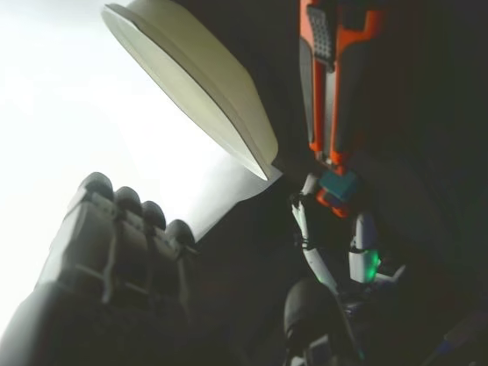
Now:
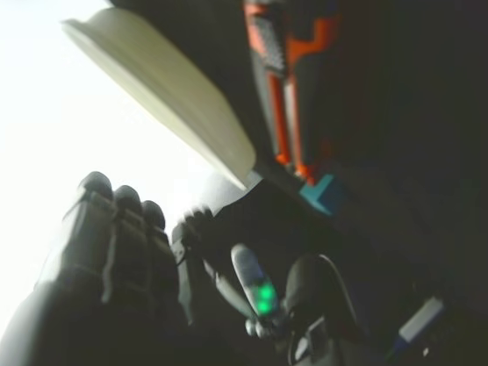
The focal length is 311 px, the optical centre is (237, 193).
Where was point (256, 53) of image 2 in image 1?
[306, 43]
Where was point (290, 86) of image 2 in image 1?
[333, 73]
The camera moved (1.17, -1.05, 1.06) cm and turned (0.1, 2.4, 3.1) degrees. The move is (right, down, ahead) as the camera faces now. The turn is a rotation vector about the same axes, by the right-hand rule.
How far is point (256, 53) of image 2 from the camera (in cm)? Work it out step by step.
In image 1: (306, 43)
Lens distortion: too large to triangulate
Estimated depth ≈ 11.1 cm
